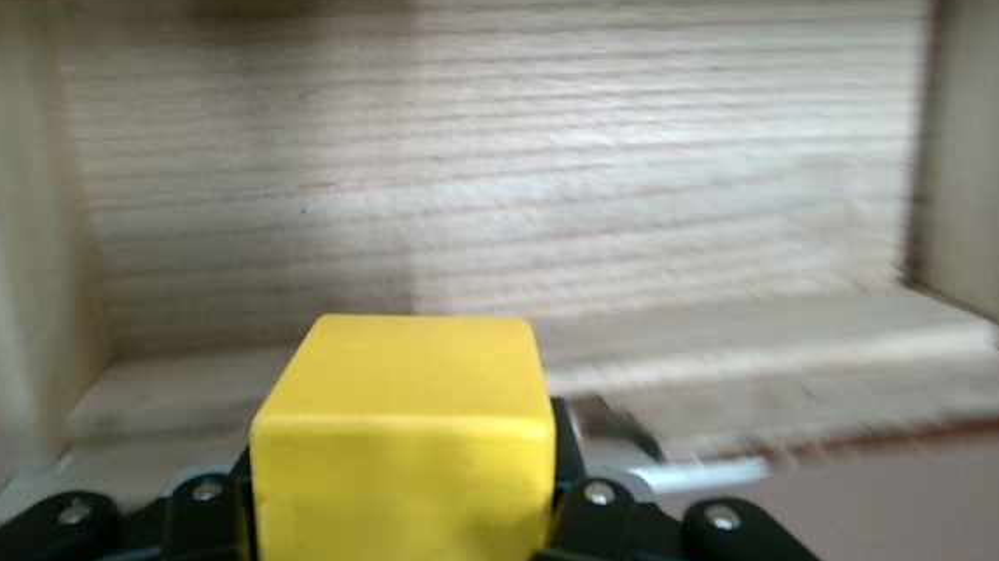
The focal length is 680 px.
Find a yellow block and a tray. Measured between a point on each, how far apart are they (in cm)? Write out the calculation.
Yellow block: pixel (399, 448), depth: about 11.4 cm
Tray: pixel (502, 166), depth: about 23.4 cm
Offset in the image plane: about 5.6 cm
Depth offset = 23.4 - 11.4 = 12.0 cm
Straight-line distance = sqrt(offset in the image plane^2 + depth offset^2) = sqrt(5.6^2 + 12.0^2) = 13.2 cm
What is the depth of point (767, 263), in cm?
25.3
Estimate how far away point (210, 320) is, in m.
0.233
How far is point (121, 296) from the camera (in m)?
0.227
